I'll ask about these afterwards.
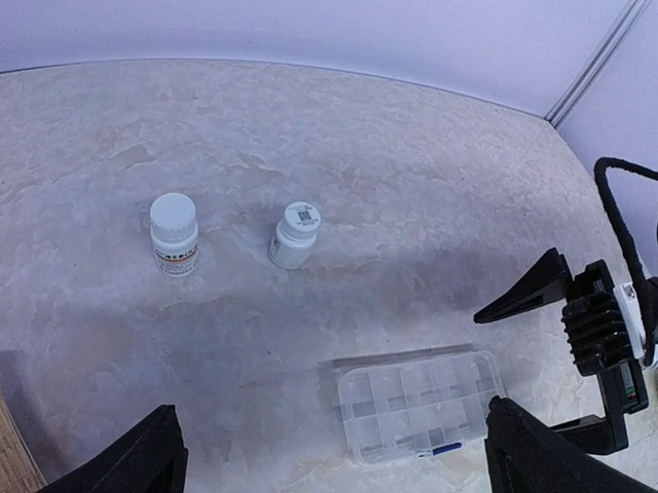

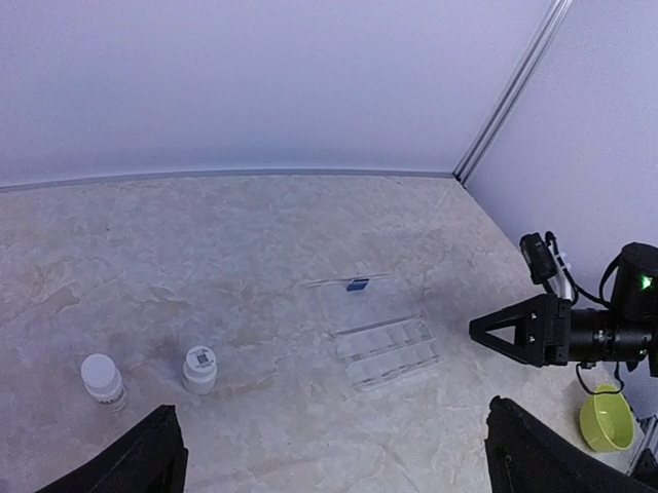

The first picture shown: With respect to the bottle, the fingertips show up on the right side of the frame.
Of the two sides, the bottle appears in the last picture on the left.
